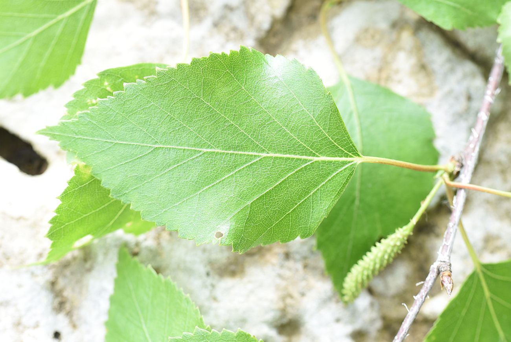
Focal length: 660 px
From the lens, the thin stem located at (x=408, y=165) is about 11.4 centimeters away.
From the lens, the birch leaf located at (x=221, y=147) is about 10.5 centimeters away.
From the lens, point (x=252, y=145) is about 10.6 centimeters away.
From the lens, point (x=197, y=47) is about 14.0 centimeters away.
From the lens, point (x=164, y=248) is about 13.0 centimeters away.
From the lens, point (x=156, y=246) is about 12.9 centimeters away.
